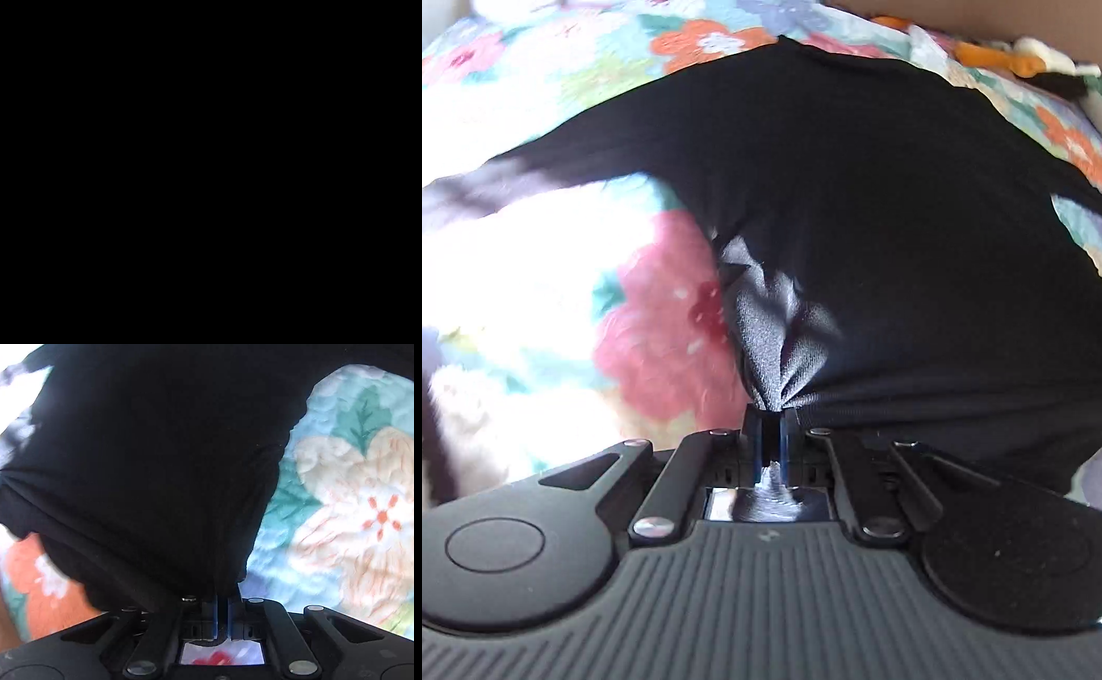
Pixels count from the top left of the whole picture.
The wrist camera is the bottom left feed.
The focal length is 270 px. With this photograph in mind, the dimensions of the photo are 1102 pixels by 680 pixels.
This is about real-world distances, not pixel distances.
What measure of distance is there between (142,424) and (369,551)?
207mm

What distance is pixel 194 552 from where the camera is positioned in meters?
0.184

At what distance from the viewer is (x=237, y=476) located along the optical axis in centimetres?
18.8

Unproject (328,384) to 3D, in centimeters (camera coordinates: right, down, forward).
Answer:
(10.3, -11.2, 20.3)

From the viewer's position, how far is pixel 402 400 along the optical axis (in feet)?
0.632

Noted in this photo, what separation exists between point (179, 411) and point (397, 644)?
21.2 cm

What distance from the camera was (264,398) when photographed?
0.649 ft

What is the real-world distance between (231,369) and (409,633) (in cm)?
25.6

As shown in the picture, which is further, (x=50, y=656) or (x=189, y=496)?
(x=189, y=496)

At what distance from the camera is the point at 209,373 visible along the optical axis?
21.4 centimetres

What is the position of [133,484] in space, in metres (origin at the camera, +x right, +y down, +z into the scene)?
(-0.057, -0.022, 0.208)

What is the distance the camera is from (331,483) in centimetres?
19.6

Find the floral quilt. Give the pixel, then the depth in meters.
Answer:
(381, 507), 0.180 meters

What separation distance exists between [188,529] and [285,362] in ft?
0.518

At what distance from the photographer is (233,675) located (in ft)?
0.177

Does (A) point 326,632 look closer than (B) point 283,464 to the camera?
Yes

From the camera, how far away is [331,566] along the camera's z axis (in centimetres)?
18.3
